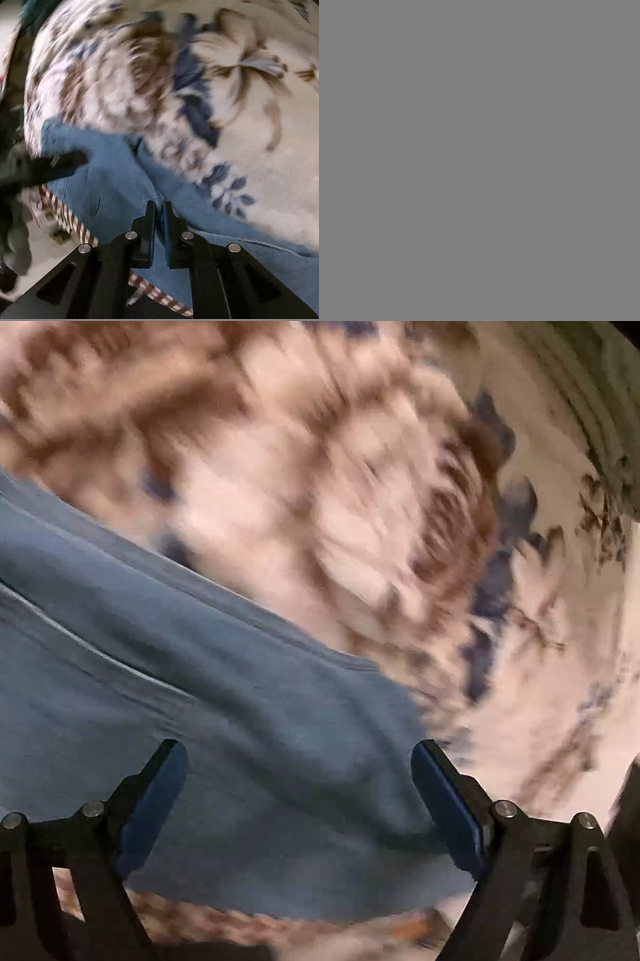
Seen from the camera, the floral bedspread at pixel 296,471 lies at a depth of 5.6 inches.
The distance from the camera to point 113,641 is 5.3 inches.
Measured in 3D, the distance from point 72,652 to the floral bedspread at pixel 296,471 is 5.9 inches.
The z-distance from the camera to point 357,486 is 6.1 inches.
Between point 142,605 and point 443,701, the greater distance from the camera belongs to point 443,701.
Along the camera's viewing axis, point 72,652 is 5.0 inches out.
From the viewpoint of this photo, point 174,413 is 4.4 inches away.
